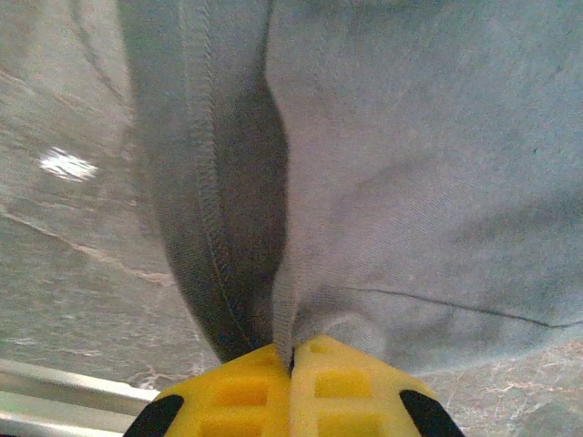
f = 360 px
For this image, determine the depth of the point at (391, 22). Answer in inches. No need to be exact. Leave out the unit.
4
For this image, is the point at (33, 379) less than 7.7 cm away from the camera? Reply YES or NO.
NO
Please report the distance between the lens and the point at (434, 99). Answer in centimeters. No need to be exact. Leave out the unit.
11
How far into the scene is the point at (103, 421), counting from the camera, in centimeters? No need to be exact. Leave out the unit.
14
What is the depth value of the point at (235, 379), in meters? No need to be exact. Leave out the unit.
0.07
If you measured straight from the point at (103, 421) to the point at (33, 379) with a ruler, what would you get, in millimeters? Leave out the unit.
33
